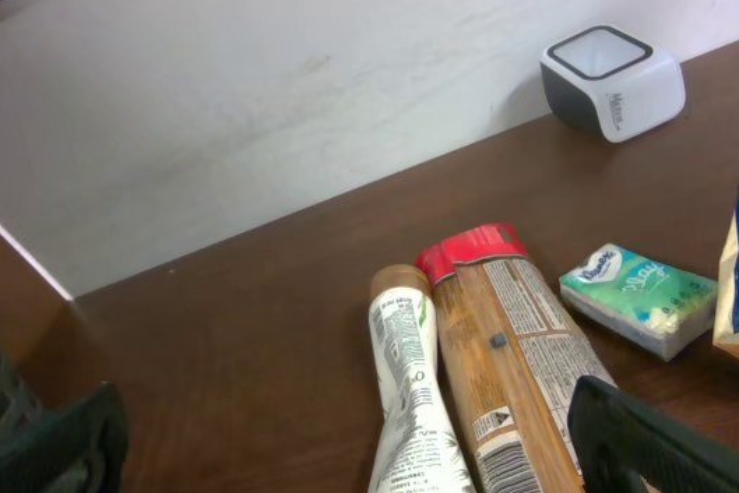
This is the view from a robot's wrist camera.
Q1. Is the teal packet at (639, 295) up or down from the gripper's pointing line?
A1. down

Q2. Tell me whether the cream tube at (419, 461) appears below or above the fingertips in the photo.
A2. below

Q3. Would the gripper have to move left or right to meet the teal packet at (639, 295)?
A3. right

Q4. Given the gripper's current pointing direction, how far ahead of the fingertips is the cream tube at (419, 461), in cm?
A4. 7.8 cm

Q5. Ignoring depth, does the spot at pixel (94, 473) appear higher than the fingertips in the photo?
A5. no

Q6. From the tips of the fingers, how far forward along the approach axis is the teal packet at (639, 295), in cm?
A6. 15.0 cm

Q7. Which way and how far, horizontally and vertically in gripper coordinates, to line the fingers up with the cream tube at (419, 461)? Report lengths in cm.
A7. 3.3 cm right and 11.6 cm down

